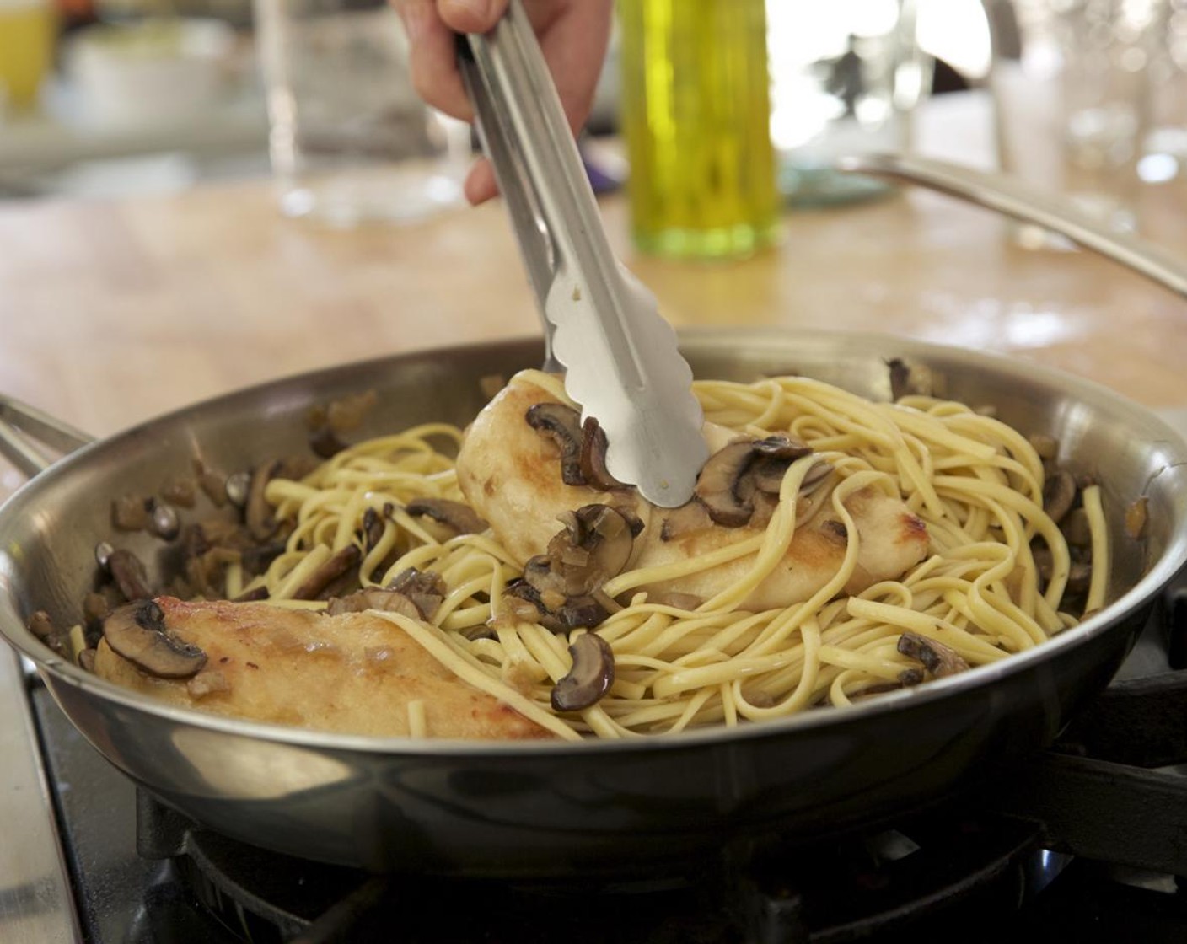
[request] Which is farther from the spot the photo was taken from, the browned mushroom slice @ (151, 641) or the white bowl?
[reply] white bowl
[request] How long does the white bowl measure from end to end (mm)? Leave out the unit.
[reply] 137
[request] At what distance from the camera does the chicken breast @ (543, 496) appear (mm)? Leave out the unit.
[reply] 644
